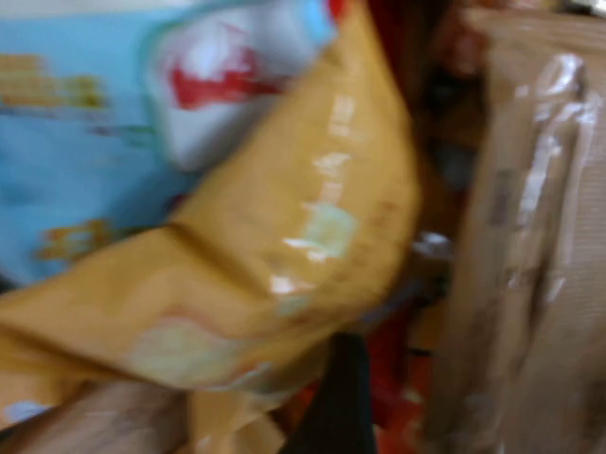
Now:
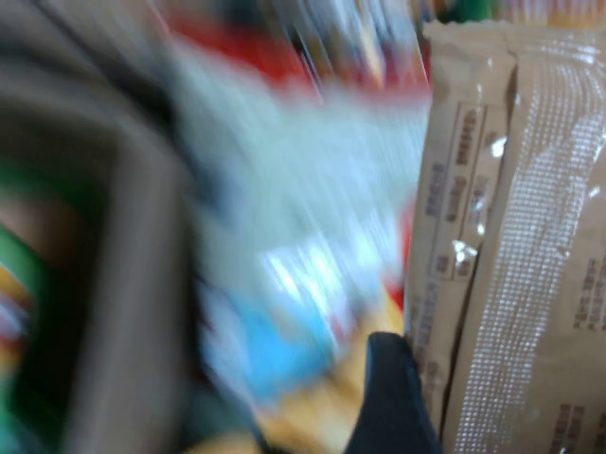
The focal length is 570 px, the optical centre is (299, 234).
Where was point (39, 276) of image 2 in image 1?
out of view
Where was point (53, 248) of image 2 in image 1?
out of view
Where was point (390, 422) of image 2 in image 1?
on the gripper
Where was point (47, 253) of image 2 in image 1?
out of view
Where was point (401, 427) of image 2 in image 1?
on the gripper
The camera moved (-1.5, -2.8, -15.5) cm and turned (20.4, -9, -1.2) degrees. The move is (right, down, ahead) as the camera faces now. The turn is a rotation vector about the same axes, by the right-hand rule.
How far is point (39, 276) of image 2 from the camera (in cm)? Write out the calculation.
In image 1: out of view, so can't triangulate
Depth by eye ≈ 29.4 cm
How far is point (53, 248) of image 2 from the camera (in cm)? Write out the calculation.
In image 1: out of view, so can't triangulate
Depth by eye ≈ 29.9 cm
